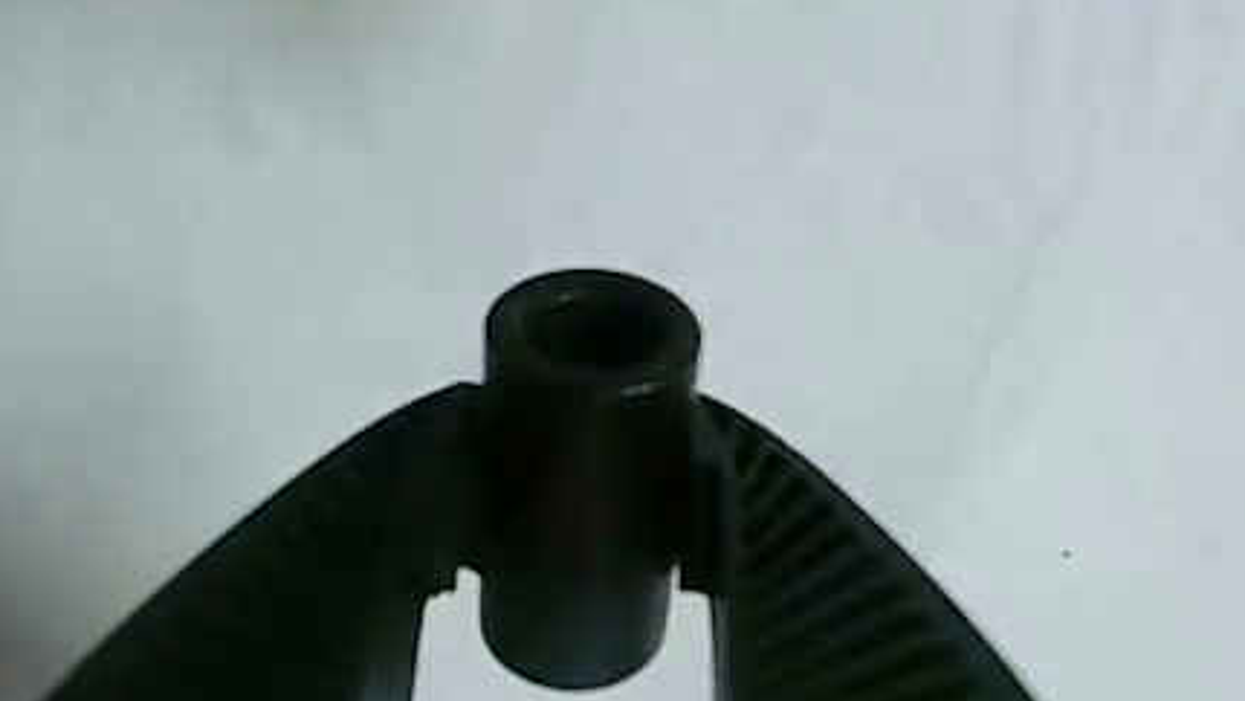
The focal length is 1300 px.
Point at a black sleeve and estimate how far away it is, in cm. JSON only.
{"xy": [592, 453], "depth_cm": 12.0}
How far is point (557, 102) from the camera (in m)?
0.200
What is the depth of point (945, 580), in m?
0.221
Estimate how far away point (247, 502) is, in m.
0.208
